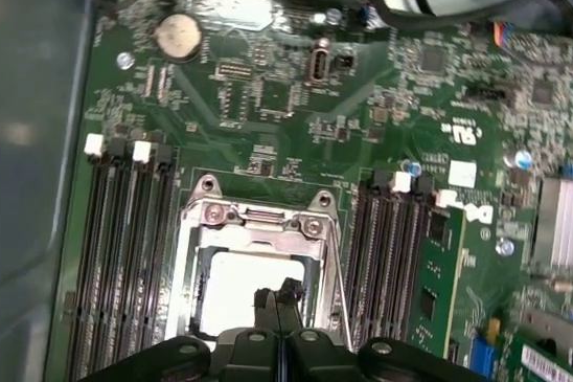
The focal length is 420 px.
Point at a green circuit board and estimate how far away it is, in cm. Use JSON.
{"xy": [438, 102], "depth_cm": 20.3}
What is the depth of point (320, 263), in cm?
19.5
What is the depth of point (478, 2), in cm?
21.8
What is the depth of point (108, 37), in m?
0.194
